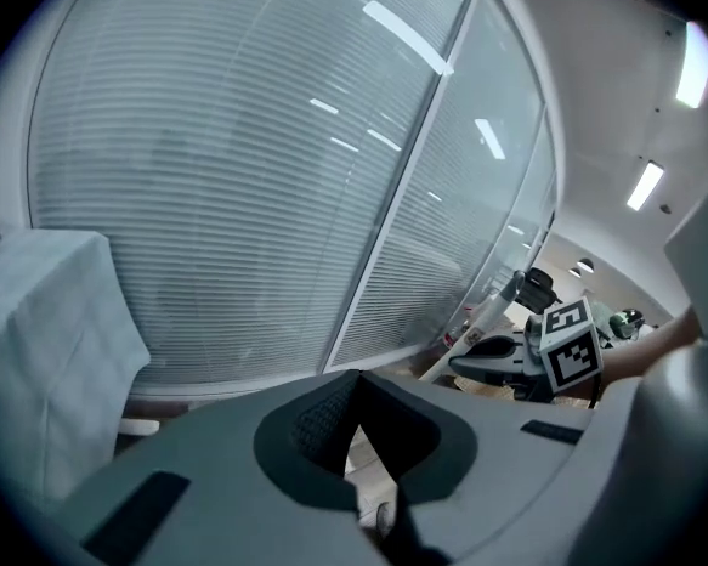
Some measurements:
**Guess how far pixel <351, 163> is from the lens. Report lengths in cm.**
Close to 45.2 centimeters.

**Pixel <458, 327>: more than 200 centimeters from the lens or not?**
No.

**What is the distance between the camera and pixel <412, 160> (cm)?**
Close to 50.4 centimeters.

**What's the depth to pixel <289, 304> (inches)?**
I'd say 24.2 inches.

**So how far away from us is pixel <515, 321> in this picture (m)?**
Looks like 0.756 meters.

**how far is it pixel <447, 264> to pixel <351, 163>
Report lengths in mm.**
Approximately 782 millimeters.

